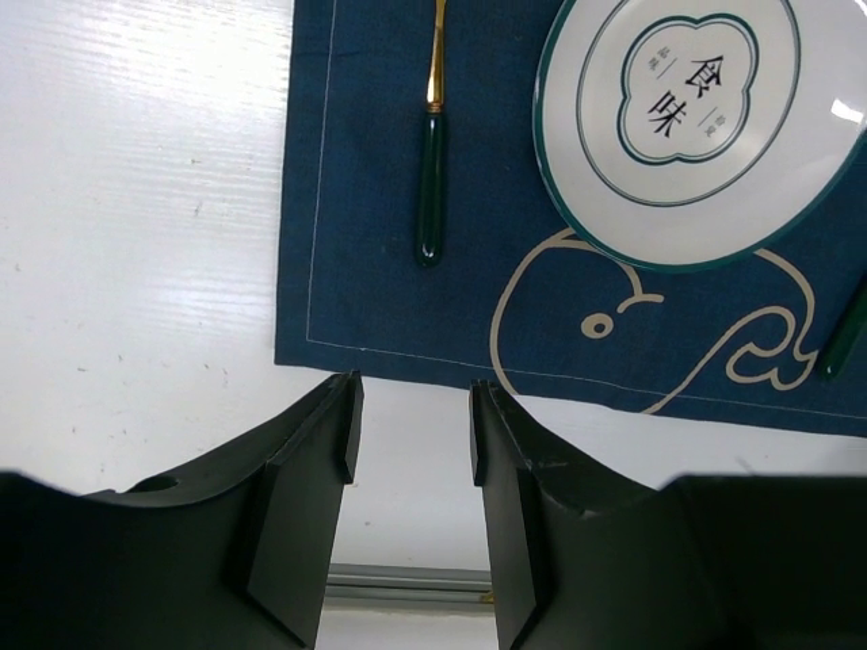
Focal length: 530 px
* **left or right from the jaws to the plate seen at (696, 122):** Right.
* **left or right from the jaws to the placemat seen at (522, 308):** Right.
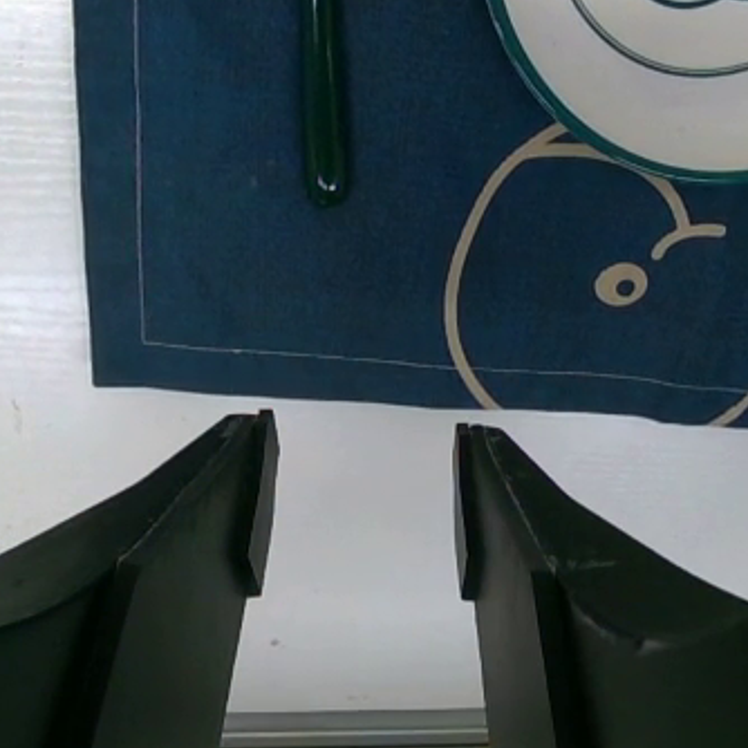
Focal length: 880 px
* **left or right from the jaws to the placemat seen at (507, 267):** Right.
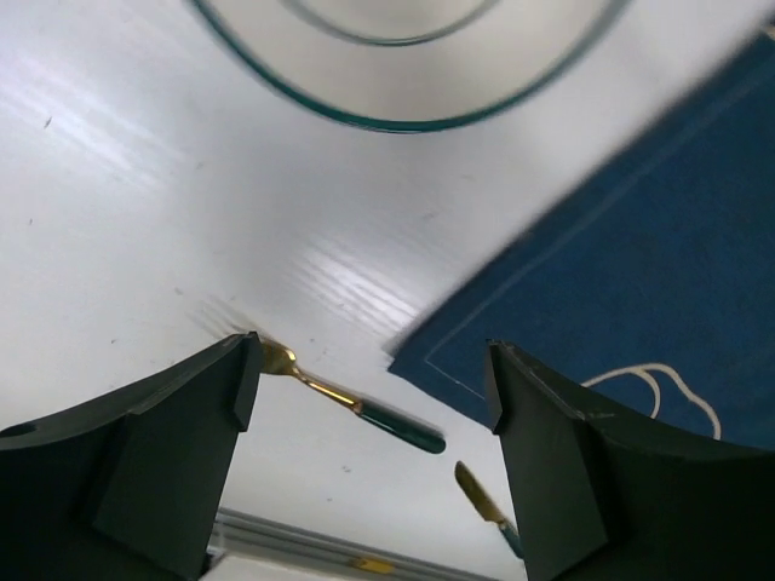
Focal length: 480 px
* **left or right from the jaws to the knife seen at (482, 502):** Right.
